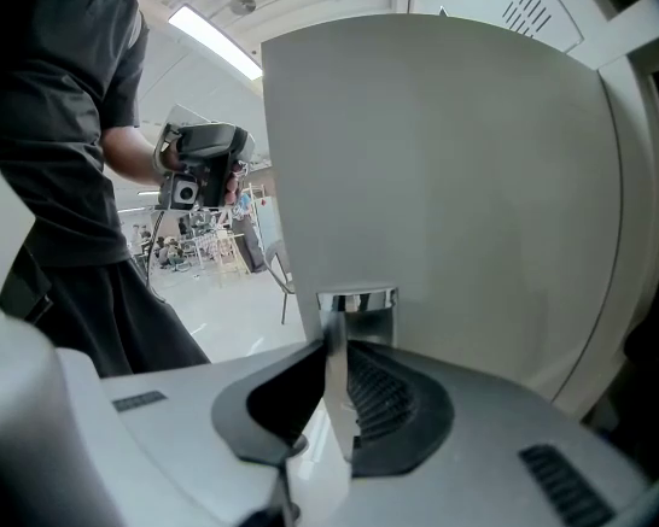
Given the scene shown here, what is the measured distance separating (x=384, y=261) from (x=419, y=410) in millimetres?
69

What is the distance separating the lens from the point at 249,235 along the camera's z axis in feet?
8.943

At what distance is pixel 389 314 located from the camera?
95 mm

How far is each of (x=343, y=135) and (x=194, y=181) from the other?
0.216 m

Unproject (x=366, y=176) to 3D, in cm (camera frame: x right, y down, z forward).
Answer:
(1.9, -4.5, 8.8)

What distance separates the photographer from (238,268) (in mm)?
3089

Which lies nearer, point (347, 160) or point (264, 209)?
point (347, 160)

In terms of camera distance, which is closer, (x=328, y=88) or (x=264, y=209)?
(x=328, y=88)

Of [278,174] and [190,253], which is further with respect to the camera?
[190,253]

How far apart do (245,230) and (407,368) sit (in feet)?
9.740

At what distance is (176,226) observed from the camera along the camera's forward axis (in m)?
4.248

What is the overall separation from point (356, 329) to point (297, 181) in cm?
8.9

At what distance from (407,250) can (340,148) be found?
0.216 ft

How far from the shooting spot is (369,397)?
7.6cm

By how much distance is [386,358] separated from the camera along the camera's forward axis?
0.253 ft

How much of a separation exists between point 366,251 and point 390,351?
0.054 metres

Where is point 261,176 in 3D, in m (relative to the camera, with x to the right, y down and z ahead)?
(-2.197, -2.747, 5.305)

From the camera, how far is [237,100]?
2126mm

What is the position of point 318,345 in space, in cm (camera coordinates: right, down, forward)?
(-0.7, 4.6, 9.9)

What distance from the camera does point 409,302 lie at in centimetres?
9.5

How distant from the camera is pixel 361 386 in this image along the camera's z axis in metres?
0.084
